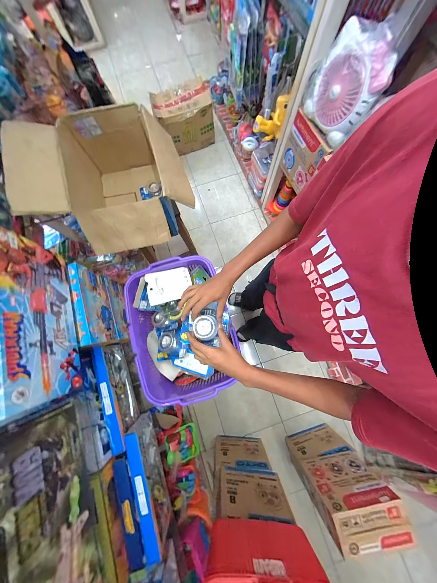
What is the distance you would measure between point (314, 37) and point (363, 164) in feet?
2.799

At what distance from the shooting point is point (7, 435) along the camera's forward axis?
0.352m

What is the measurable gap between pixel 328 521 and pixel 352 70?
5.477 ft

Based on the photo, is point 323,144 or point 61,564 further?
point 323,144

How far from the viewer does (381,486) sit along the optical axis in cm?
77.2

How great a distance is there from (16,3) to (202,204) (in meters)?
1.250

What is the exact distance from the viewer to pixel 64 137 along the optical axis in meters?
0.668

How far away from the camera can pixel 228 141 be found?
69.29 inches

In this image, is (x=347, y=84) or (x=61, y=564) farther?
(x=347, y=84)

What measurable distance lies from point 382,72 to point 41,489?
136.3 cm

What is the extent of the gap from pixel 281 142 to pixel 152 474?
1730mm

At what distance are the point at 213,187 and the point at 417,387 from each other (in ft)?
6.172

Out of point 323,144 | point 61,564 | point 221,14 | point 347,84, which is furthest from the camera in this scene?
point 221,14

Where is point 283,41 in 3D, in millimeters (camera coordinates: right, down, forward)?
(311, -1193, 883)

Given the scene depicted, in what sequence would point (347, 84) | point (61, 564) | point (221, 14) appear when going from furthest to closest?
point (221, 14) > point (347, 84) > point (61, 564)

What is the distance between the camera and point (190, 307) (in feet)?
1.497

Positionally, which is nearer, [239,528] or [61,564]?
[61,564]

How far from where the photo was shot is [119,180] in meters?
0.869

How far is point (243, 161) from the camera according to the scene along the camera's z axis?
1667 mm

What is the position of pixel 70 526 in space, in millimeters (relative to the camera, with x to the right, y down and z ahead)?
(-318, 506, 397)

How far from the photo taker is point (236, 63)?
112.5 centimetres

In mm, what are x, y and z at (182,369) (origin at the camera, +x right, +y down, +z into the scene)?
(-113, 246, 586)

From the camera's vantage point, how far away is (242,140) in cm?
159.3
